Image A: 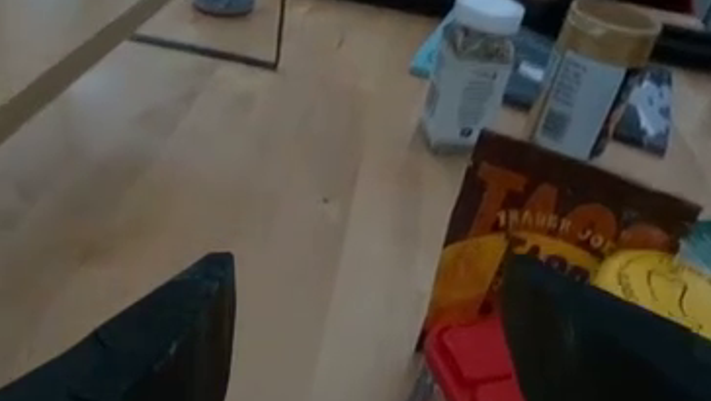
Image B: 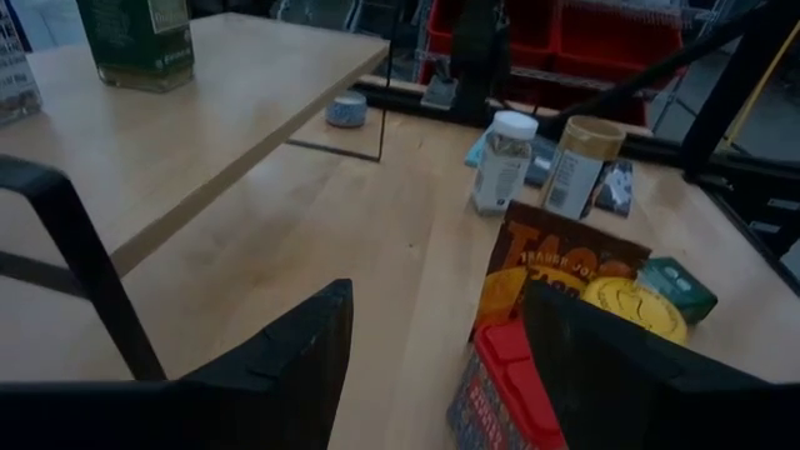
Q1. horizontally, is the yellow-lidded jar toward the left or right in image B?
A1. right

